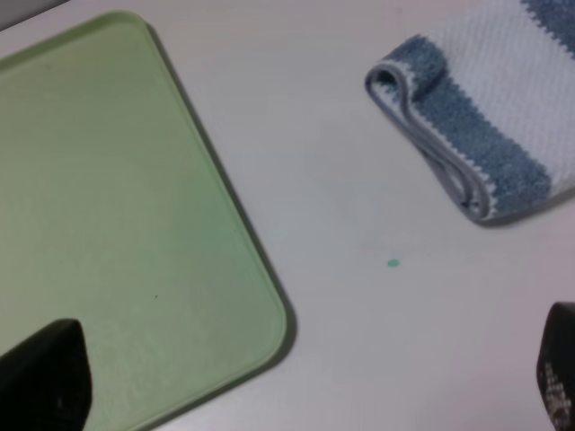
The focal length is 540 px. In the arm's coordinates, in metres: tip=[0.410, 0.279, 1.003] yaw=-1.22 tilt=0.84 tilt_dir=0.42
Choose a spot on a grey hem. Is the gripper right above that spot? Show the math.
Grey hem: pixel (426, 152)
Going straight down, the gripper lands at: (328, 430)
Gap right in the image ≈ 0.084 m
Gap up in the image ≈ 0.200 m
Image right, in the arm's axes = (cos(yaw), sin(yaw)) = (cos(-1.22), sin(-1.22)) = (0.344, -0.939)
Image up, in the arm's axes = (-sin(yaw), cos(yaw)) = (0.939, 0.344)
Move = gap right × image right + gap up × image up = 0.084 × (0.344, -0.939) + 0.200 × (0.939, 0.344) = (0.217, -0.010) m
Goal = tip + move = (0.410, 0.279) + (0.217, -0.010) = (0.627, 0.269) m
Distance to move = √(0.217² + (-0.010)²) = 0.217 m
Lined up (within 0.02 m)? 0.217 ≥ 0.02, so no
